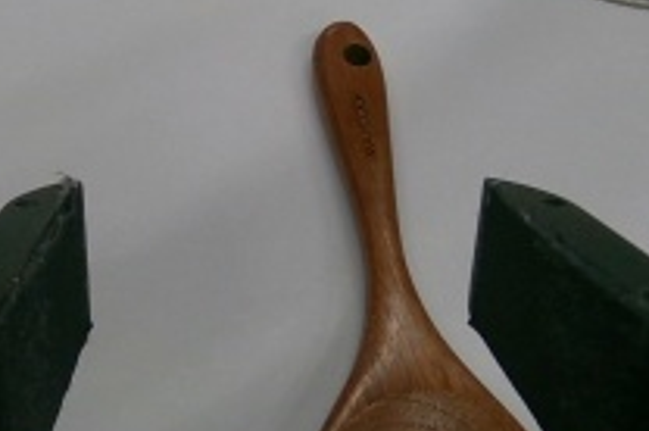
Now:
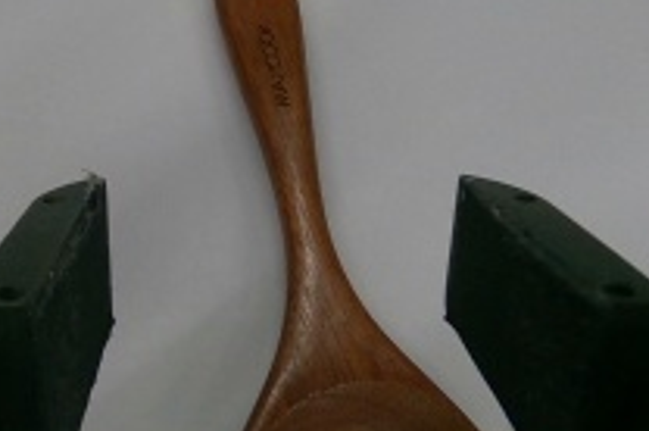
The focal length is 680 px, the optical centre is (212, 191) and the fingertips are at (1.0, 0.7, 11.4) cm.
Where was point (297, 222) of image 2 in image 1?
[380, 252]
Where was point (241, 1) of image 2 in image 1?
[338, 72]
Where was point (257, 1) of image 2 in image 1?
[352, 74]
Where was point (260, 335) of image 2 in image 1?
[340, 347]
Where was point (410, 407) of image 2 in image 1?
[473, 416]
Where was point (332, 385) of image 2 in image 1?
[407, 391]
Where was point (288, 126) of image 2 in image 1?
[375, 173]
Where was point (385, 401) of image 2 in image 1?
[452, 409]
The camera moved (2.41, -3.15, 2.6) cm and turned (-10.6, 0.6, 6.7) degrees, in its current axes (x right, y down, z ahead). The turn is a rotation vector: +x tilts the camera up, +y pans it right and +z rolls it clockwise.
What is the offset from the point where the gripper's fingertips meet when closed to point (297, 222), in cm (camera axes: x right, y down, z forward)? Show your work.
Match in image 1: (380, 252)
Lens distortion: small
Corrected for the turn = (380, 252) rotated by (10.6, -0.6, -6.7) degrees = (372, 106)
Parallax in y = 106 - 222 = -116 px
Pixels from centre = 106 - 191 = -85 px
Depth = (focal length * move down - pixels from centre * move ahead) / parallax = (680 * (-3.15) - (-85) * 2.6) / (-116) = (-2142 - (-221)) / (-116) = -1921 / (-116) = 16.6 cm
Right of the camera = (x - centre x) * depth / focal length = (297 - 212) * 16.6 / 680 = 2.1 cm
Down from the camera = (y - centre y) * depth / focal length = (222 - 191) * 16.6 / 680 = 0.8 cm
Offset = (right, down, depth) - fingertips = (2.1, 0.8, 16.6) - (1.0, 0.7, 11.4) = (1.1, 0.1, 5.2) cm
Between the fingers? no
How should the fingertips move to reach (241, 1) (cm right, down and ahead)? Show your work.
Match in image 1: (338, 72)
Lens distortion: small
Corrected for the turn = (338, 72) rotated by (10.6, -0.6, -6.7) degrees = (314, -78)
Parallax in y = -78 - 1 = -79 px
Pixels from centre = -78 - 191 = -269 px
Depth = (focal length * move down - pixels from centre * move ahead) / parallax = (680 * (-3.15) - (-269) * 2.6) / (-79) = (-2142 - (-699.4)) / (-79) = -1442.6 / (-79) = 18.3 cm
Right of the camera = (x - centre x) * depth / focal length = (241 - 212) * 18.3 / 680 = 0.8 cm
Down from the camera = (y - centre y) * depth / focal length = (1 - 191) * 18.3 / 680 = -5.1 cm
Offset = (right, down, depth) - fingertips = (0.8, -5.1, 18.3) - (1.0, 0.7, 11.4) = (-0.2, -5.8, 6.9) cm
Between the fingers? no
